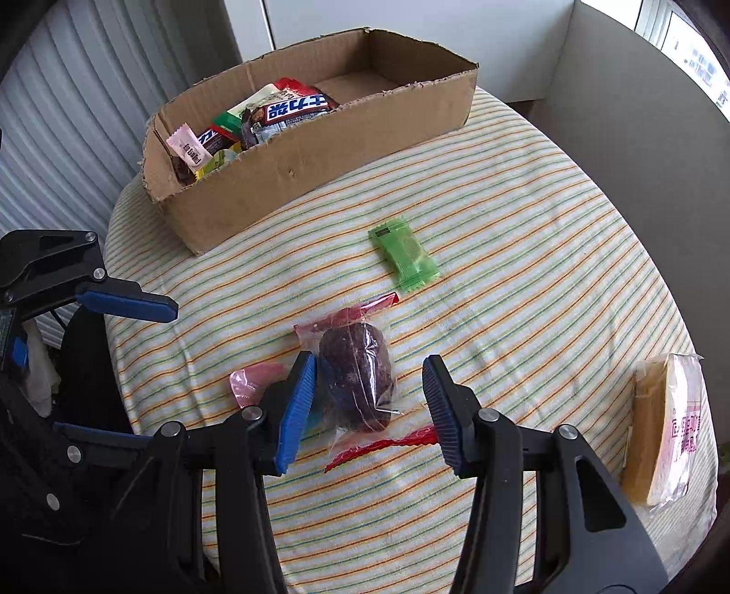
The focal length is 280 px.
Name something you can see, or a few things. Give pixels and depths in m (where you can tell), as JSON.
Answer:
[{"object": "yellow cake packet", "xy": [658, 429]}, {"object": "box", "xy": [319, 155], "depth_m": 0.140}, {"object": "green candy", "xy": [404, 254], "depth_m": 0.144}]

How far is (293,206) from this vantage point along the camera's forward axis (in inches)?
6.37

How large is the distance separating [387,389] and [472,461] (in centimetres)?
5.0

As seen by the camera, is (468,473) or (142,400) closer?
(468,473)

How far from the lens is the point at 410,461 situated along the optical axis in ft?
0.351

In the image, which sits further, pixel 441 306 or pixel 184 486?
pixel 441 306

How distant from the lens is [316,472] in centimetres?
10.6

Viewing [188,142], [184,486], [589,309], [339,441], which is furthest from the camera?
[188,142]

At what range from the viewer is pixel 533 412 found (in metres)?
0.112

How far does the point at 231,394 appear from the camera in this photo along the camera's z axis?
120 millimetres

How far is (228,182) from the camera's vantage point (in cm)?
11.6

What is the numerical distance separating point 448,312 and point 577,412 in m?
0.095

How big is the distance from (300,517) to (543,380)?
0.138 metres

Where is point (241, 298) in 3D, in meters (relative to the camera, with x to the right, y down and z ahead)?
(-0.068, 0.003, 0.139)

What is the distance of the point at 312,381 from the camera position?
0.105 meters

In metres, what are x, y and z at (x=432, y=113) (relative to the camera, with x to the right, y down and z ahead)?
(0.044, -0.120, 0.156)

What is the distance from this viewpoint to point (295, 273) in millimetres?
143

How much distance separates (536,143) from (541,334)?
0.551 feet
